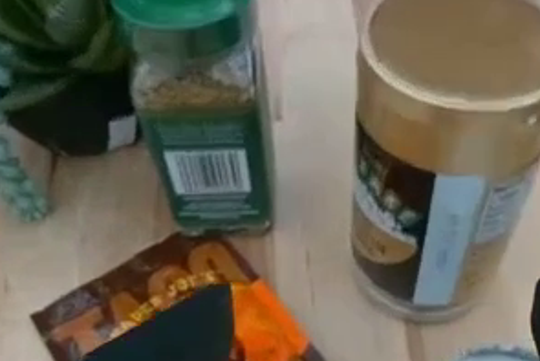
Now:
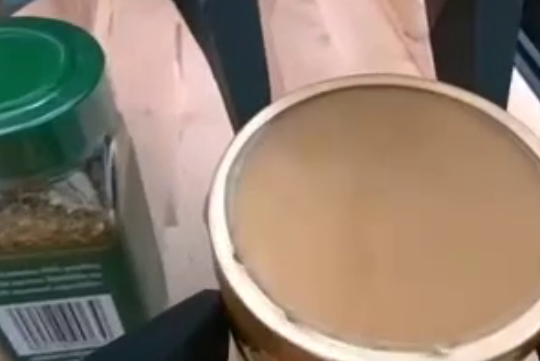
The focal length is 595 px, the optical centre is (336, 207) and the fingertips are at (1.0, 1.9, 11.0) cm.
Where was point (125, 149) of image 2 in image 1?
[260, 45]
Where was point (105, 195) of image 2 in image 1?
[248, 75]
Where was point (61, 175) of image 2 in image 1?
[222, 58]
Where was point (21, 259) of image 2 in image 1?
[190, 117]
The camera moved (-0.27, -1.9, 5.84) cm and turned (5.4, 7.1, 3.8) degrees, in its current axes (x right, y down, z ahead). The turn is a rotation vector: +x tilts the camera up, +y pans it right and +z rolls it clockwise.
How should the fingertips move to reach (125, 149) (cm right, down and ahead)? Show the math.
In image 1: (260, 45)
Lens distortion: small
With the camera's turn undone = (260, 45) rotated by (-5.4, -7.1, -3.8) degrees = (177, 109)
Parallax in x = 177 - 125 = 52 px
Pixels from centre = 177 - 336 = -159 px
Depth = (focal length * move right - pixels from centre * move ahead) / parallax = (595 * (-0.27) - (-159) * 5.84) / 52 = (-160.65 - (-928.56)) / 52 = 767.91 / 52 = 14.8 cm
Right of the camera = (x - centre x) * depth / focal length = (125 - 336) * 14.8 / 595 = -5.2 cm
Down from the camera = (y - centre y) * depth / focal length = (149 - 207) * 14.8 / 595 = -1.4 cm
Offset = (right, down, depth) - fingertips = (-5.2, -1.4, 14.8) - (1.0, 1.9, 11.0) = (-6.2, -3.3, 3.8) cm
Is that point where the fingertips would close? no
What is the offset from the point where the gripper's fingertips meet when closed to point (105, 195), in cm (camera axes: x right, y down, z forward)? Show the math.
In image 1: (248, 75)
Lens distortion: small
With the camera's turn undone = (248, 75) rotated by (-5.4, -7.1, -3.8) degrees = (166, 139)
Parallax in x = 166 - 105 = 61 px
Pixels from centre = 166 - 336 = -170 px
Depth = (focal length * move right - pixels from centre * move ahead) / parallax = (595 * (-0.27) - (-170) * 5.84) / 61 = (-160.65 - (-992.8)) / 61 = 832.15 / 61 = 13.6 cm
Right of the camera = (x - centre x) * depth / focal length = (105 - 336) * 13.6 / 595 = -5.3 cm
Down from the camera = (y - centre y) * depth / focal length = (195 - 207) * 13.6 / 595 = -0.3 cm
Offset = (right, down, depth) - fingertips = (-5.3, -0.3, 13.6) - (1.0, 1.9, 11.0) = (-6.3, -2.2, 2.6) cm
Is that point where the fingertips would close? no
